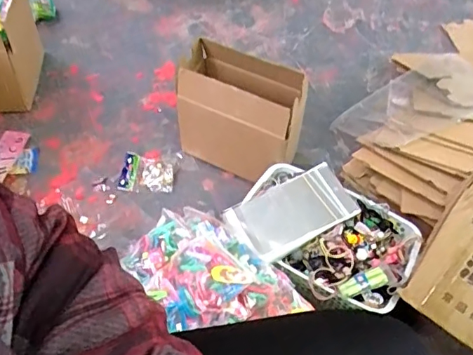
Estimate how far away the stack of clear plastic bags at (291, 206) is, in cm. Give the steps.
Endpoints: (239, 239), (340, 182)
True size ≈ 19.2 cm
Size in the image = √((340 - 239)² + (239 - 182)²) = 116 px
Focal length ≈ 490 px
Depth = focal length × true size / size in the image = 490 × 19.2 / 116 = 81.1 cm
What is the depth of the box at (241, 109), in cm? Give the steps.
Endpoints: (176, 90), (300, 133)
True size ≈ 25.7 cm
Size in the image = √((300 - 176)² + (133 - 90)²) = 131 px
Depth = focal length × true size / size in the image = 490 × 25.7 / 131 = 96.1 cm
